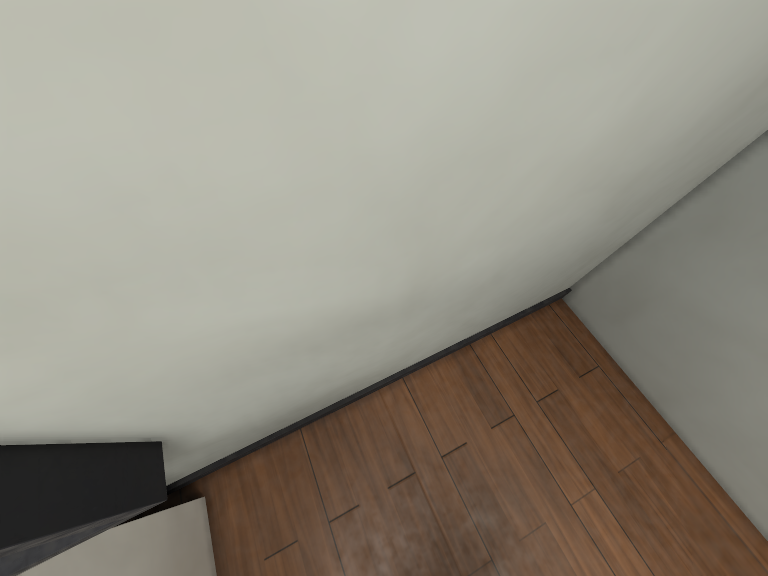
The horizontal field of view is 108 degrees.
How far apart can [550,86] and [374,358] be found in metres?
0.764

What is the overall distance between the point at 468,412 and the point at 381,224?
1234 millimetres

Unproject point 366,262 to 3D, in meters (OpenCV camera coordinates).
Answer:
(-0.025, -0.036, 0.399)

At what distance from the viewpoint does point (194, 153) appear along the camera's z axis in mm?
190

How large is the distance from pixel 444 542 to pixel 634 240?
4.590 feet

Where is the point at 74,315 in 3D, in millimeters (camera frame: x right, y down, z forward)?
(-278, 25, 254)

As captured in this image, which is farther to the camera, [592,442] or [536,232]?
[592,442]

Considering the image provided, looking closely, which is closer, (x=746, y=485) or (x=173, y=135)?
(x=173, y=135)

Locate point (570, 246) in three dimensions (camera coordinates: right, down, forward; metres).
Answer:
(0.539, -0.120, 0.818)

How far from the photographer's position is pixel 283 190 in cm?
24.3

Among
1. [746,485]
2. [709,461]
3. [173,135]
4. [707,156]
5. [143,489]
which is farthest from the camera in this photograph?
[709,461]

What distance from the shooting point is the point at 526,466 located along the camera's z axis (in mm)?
1214

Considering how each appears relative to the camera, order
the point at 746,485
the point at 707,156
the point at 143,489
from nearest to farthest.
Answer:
the point at 143,489 → the point at 707,156 → the point at 746,485

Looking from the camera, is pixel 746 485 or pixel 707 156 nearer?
pixel 707 156

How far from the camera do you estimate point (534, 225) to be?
1.847ft

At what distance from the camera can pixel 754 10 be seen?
0.321 meters

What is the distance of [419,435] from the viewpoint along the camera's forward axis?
1.268 meters

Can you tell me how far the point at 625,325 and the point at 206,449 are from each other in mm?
1749

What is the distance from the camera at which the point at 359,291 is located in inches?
18.24

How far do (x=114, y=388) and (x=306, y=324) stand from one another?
0.261 metres

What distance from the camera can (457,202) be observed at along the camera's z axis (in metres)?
0.376

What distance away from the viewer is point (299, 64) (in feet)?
0.573

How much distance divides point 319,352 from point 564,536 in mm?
1283
